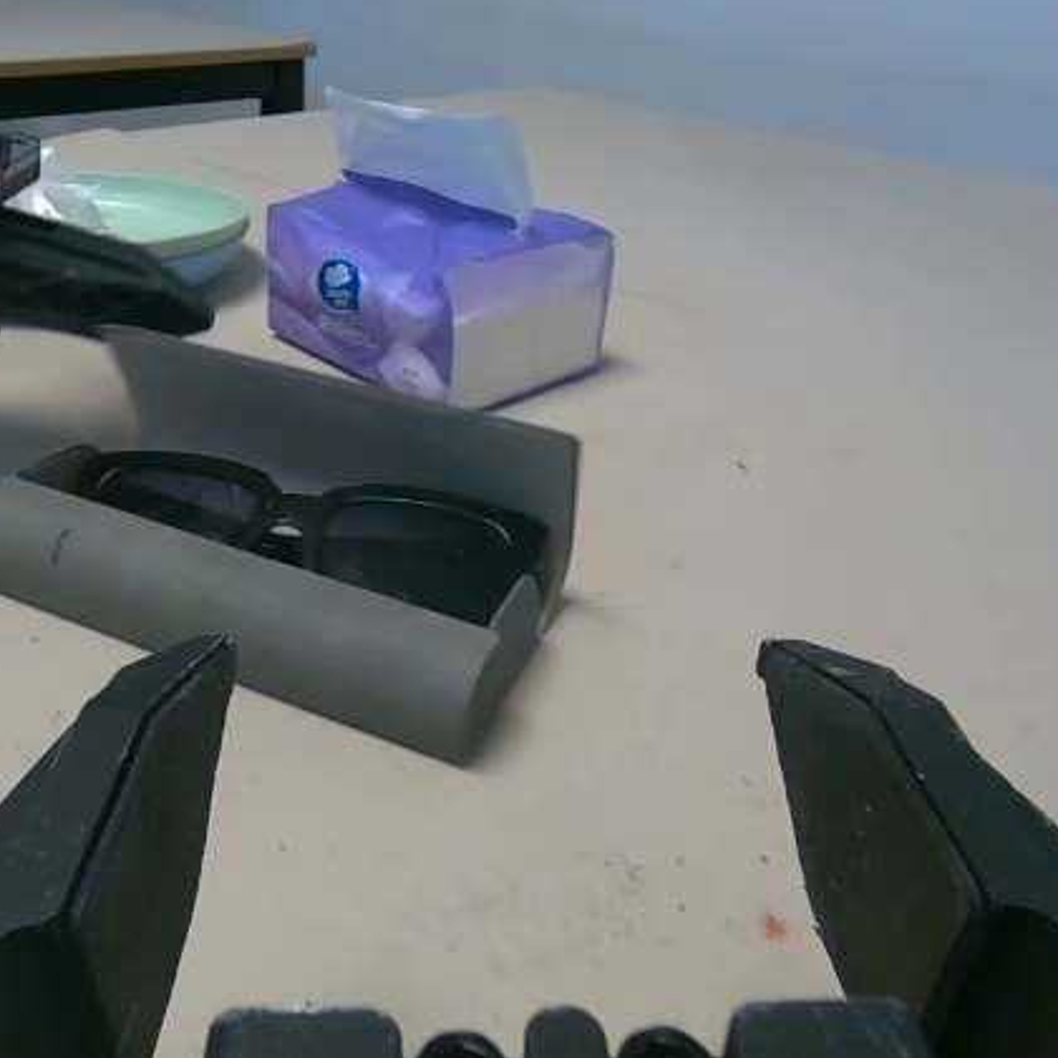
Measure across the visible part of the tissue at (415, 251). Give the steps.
Real size ~ 14.5 cm
Endpoints: (269, 229), (607, 280)
Size in the image = sqrt((607 - 269)**2 + (280 - 229)**2) = 342 px
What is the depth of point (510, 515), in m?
0.281
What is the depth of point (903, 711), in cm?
9.9
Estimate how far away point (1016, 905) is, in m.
0.076
